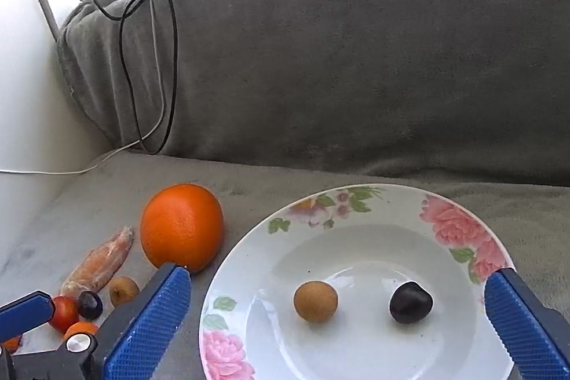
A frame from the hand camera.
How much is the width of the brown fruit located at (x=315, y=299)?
~2.5 cm
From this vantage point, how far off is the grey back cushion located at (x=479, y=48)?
~22.0 cm
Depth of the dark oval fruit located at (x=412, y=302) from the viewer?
~18.2 cm
